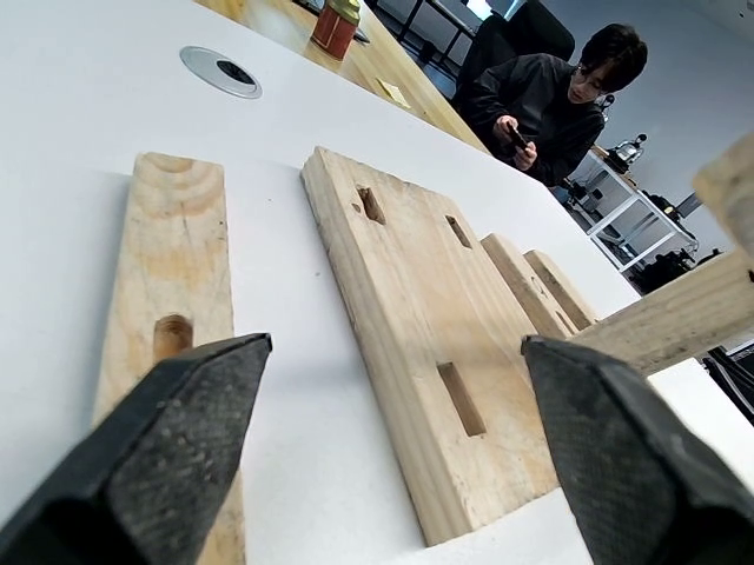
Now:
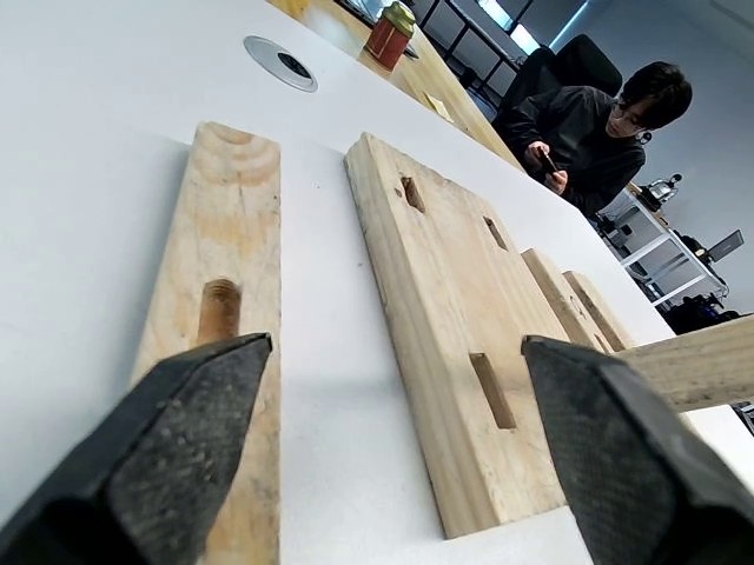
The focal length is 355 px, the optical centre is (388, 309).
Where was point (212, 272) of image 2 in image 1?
[162, 309]
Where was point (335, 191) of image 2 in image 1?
[287, 201]
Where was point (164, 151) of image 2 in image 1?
[103, 186]
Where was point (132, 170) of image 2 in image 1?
[72, 211]
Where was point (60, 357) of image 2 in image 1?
[22, 410]
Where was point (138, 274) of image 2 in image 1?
[89, 318]
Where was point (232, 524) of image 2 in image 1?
hidden
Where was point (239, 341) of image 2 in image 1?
on the gripper
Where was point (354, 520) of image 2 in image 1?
[323, 524]
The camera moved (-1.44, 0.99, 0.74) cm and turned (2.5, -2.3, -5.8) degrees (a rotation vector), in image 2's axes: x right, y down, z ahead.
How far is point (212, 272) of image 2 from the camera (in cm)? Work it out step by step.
Same point in image 1: (162, 309)
Lens distortion: small
Corrected for the turn = (162, 309) rotated by (-2.5, 2.3, 5.8) degrees = (182, 303)
Disparity in y = 303 − 272 = 31 px
Pixels from centre = 303 − 309 = -6 px
Depth = (focal length × move down − pixels from centre × move ahead) / disparity = (355 × 0.99 − (-6) × 0.74) / 31 = (351.45 − (-4.44)) / 31 = 355.89 / 31 = 11.5 cm
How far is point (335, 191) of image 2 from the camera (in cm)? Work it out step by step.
Same point in image 1: (287, 201)
Lens distortion: small
Corrected for the turn = (287, 201) rotated by (-2.5, 2.3, 5.8) degrees = (314, 210)
Disparity in x = 314 − 335 = -21 px
Pixels from centre = 314 − 388 = -74 px
Depth = (focal length × move right − pixels from centre × move ahead) / disparity = (355 × (-1.44) − (-74) × 0.74) / (-21) = (-511.2 − (-54.76)) / (-21) = -456.44 / (-21) = 21.7 cm
